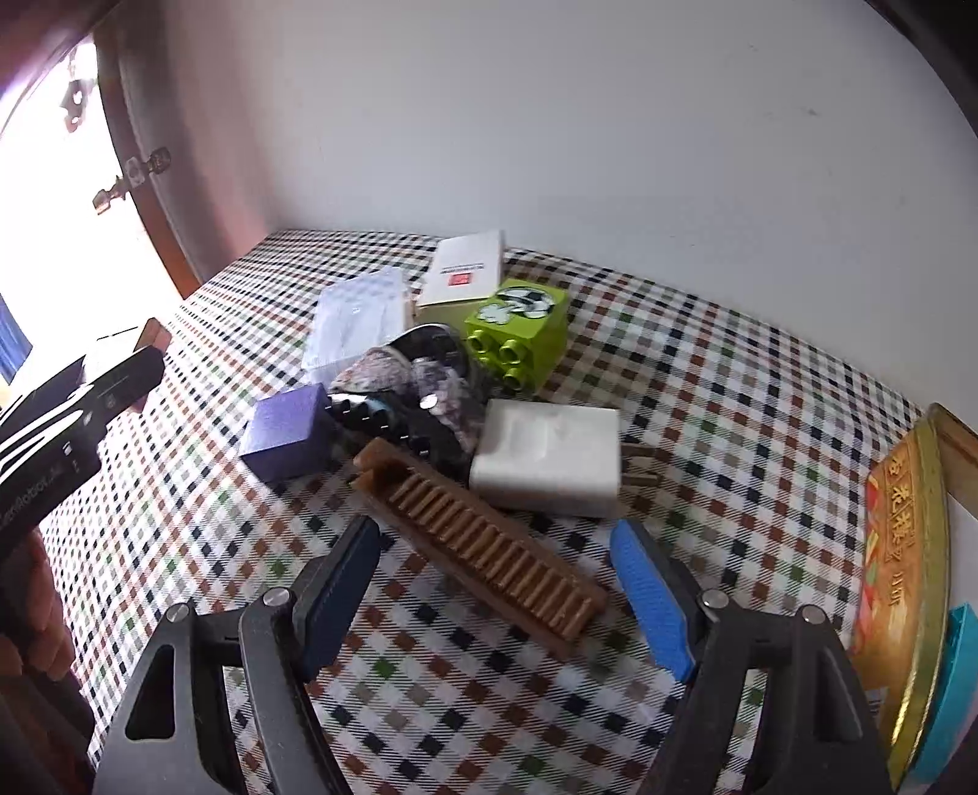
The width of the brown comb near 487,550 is 2.4 cm.
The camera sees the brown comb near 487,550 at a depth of 10.8 cm.
